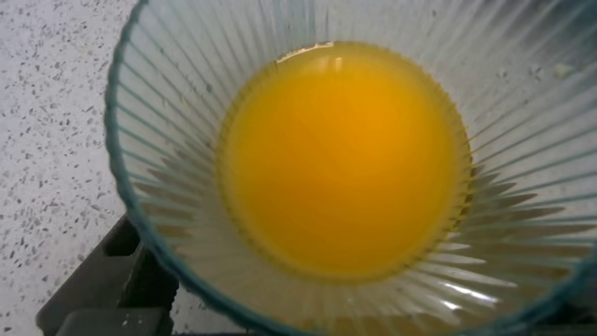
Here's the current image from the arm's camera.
From where the picture was taken, the spot at (x=66, y=266) is about 6.0 inches away.
From the viewpoint of this photo, the spot at (x=31, y=273) is 6.0 inches away.
The spot at (x=33, y=16) sits 8.2 inches from the camera.
The spot at (x=23, y=196) appears at a camera distance of 6.5 inches.
